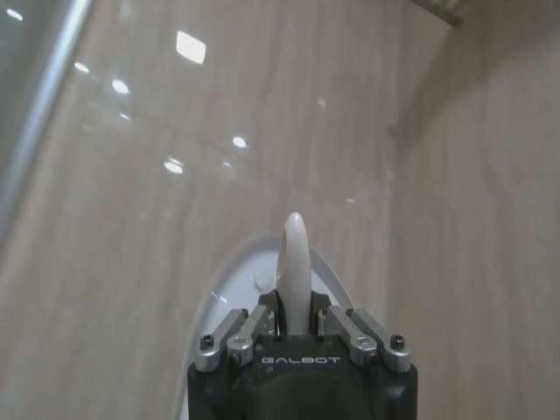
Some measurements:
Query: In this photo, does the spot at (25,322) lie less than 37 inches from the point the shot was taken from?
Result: yes
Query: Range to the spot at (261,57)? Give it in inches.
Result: 36.4 inches
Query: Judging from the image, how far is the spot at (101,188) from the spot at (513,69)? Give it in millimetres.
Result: 1016 millimetres
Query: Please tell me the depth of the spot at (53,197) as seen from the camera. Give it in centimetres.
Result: 63.0 centimetres
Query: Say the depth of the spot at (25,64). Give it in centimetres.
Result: 60.1 centimetres
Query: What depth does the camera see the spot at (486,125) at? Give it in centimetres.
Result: 73.7 centimetres
